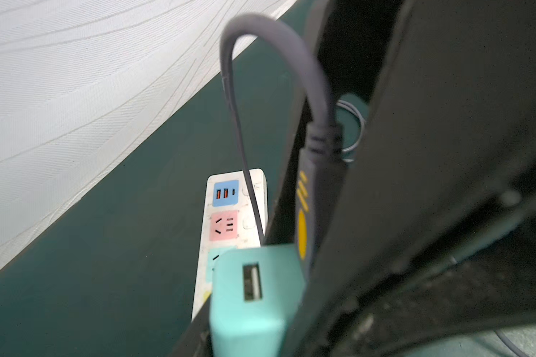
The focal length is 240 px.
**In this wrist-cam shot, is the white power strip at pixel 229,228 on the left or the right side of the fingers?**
left

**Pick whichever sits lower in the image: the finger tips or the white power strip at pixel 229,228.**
the finger tips

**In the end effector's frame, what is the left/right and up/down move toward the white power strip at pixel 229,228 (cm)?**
left 5.1 centimetres and down 10.2 centimetres

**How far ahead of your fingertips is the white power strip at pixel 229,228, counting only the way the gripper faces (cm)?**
16.7 centimetres

